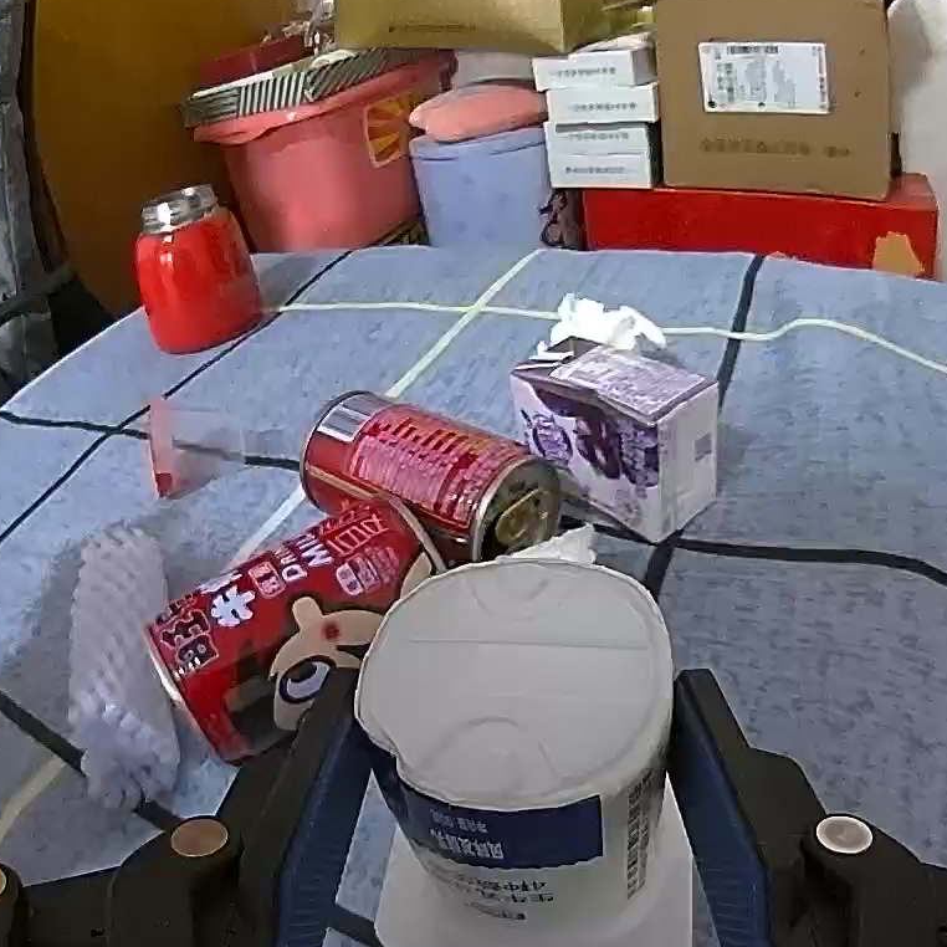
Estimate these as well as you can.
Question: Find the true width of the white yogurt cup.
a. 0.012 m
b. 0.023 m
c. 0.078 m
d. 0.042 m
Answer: d

